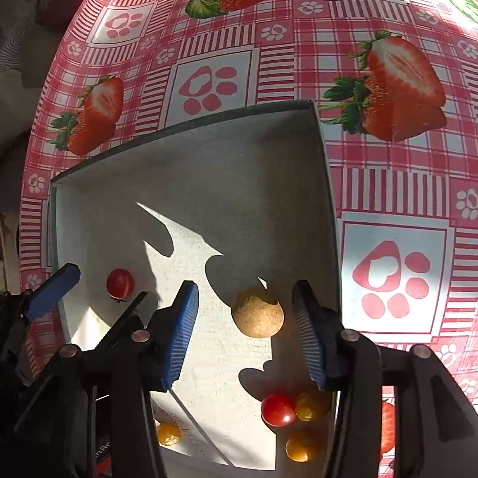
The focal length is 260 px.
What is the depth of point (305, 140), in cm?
13.4
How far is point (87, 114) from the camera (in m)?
0.204
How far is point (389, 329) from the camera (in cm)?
12.2
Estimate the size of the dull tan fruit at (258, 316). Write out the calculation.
Physical size ≈ 2.8 cm
Edges: (237, 295), (276, 333)
Size in the image = sqrt((276 - 237)^2 + (333 - 295)^2) = 54 px
